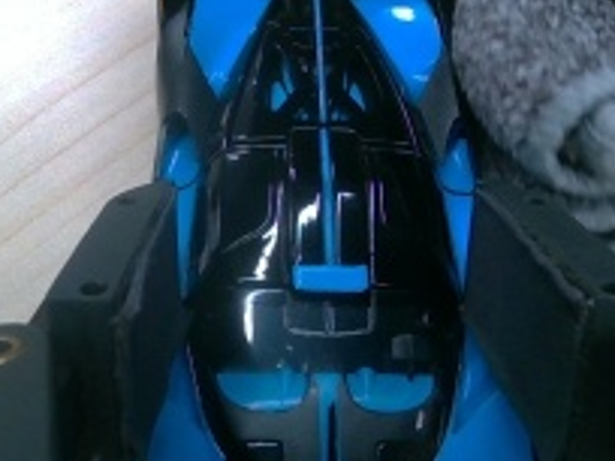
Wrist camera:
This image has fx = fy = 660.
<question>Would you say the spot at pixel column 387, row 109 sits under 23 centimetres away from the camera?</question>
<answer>Yep</answer>
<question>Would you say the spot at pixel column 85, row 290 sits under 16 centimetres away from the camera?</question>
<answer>Yep</answer>
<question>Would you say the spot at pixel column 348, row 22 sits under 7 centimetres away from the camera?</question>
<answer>Nope</answer>
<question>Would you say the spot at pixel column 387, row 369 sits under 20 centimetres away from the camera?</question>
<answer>Yep</answer>
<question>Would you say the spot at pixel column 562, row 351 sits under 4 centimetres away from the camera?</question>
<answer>Nope</answer>
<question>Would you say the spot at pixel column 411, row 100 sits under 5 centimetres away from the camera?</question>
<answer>Nope</answer>
